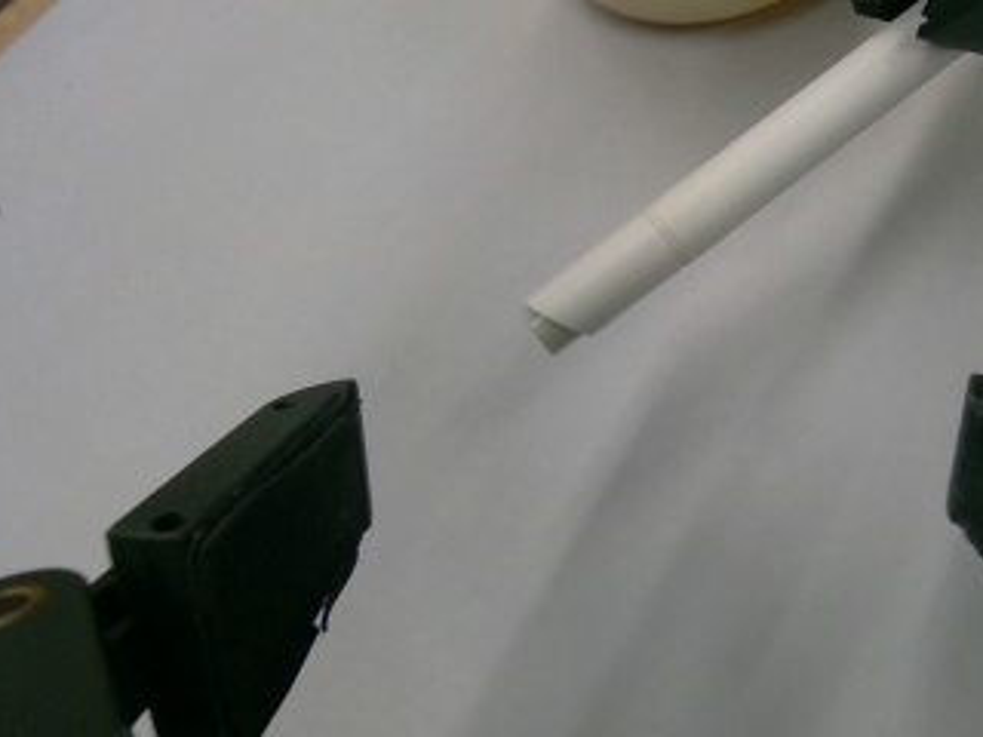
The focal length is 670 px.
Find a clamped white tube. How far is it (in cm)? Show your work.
Pixel: (895, 62)
Edge pixels: (535, 333), (924, 42)
Apparent size = √((924 − 535)² + (333 − 42)²) = 486 px
True size ≈ 8.4 cm
Depth = focal length × true size / apparent size = 670 × 8.4 / 486 = 11.6 cm
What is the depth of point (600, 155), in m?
0.194
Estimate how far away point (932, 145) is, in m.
0.170
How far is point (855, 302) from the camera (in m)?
0.157
